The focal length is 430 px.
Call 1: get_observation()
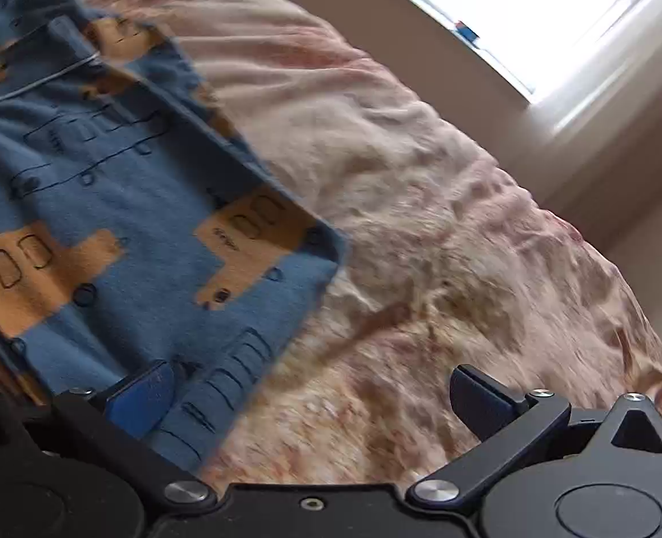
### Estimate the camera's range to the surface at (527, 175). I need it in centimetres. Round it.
141 cm

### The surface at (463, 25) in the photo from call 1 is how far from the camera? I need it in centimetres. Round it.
150 cm

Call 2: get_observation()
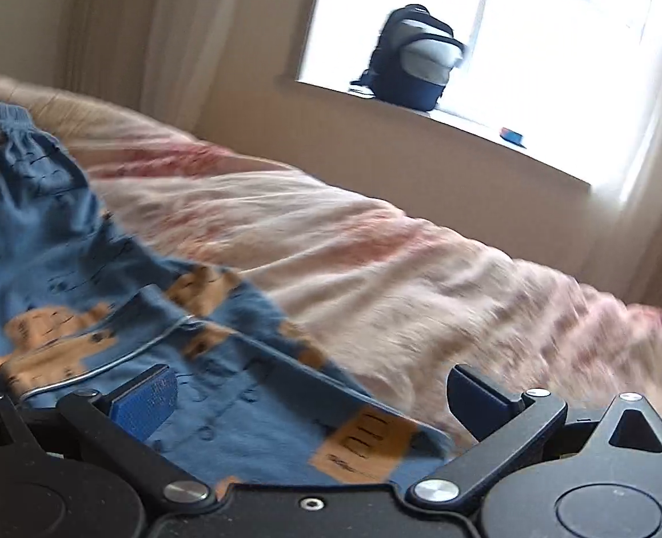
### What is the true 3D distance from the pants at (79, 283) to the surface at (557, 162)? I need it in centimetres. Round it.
165 cm

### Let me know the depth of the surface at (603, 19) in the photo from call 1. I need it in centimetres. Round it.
150 cm

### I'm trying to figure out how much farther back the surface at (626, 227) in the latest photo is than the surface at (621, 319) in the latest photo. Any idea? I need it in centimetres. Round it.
85 cm

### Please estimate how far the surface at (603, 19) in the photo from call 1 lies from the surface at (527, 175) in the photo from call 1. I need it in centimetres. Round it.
107 cm

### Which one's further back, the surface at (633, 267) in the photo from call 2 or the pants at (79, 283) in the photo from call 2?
the surface at (633, 267) in the photo from call 2

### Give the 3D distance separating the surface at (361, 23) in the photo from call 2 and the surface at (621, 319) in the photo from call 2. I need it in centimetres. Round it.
193 cm

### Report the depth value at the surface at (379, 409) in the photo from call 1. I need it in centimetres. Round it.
20 cm

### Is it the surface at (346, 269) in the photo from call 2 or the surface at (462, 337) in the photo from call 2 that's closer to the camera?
the surface at (462, 337) in the photo from call 2

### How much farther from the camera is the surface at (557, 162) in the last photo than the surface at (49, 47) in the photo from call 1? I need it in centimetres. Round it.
128 cm

